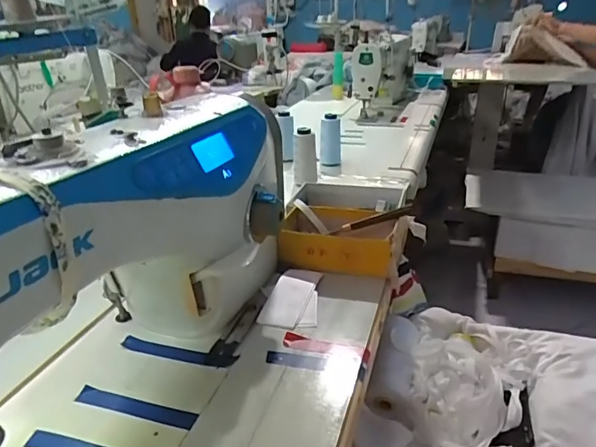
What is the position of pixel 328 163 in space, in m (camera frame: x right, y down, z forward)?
(0.066, -0.133, 1.045)

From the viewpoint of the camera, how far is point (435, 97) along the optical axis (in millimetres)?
1773

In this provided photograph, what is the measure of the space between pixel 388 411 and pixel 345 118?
3.371ft

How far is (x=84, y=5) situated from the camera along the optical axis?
2.189 feet

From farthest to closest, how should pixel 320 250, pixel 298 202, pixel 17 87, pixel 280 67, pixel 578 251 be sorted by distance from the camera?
pixel 280 67 → pixel 578 251 → pixel 17 87 → pixel 298 202 → pixel 320 250

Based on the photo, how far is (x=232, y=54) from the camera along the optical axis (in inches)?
94.13

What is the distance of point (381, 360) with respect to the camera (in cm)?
72.5

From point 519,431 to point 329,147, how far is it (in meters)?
0.643

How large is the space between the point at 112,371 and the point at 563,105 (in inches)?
96.96

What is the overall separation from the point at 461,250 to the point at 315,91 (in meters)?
1.028

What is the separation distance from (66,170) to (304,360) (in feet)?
0.888

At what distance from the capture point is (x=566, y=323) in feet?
5.715

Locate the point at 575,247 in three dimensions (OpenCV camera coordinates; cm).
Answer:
(97.7, 8.5, 166.0)

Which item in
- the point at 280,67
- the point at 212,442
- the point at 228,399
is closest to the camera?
the point at 212,442

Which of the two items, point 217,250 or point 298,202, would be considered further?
point 298,202

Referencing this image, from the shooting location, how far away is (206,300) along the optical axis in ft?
1.567

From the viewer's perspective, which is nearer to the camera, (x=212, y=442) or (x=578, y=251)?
(x=212, y=442)

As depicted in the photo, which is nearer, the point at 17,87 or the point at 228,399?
the point at 228,399

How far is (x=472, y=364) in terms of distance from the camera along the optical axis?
2.351 feet

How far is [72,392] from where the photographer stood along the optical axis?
432 millimetres

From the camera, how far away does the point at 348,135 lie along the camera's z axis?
133.8 cm

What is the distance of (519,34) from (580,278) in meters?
0.973

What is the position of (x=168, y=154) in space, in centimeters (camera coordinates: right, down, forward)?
(-10.4, -5.6, 38.4)
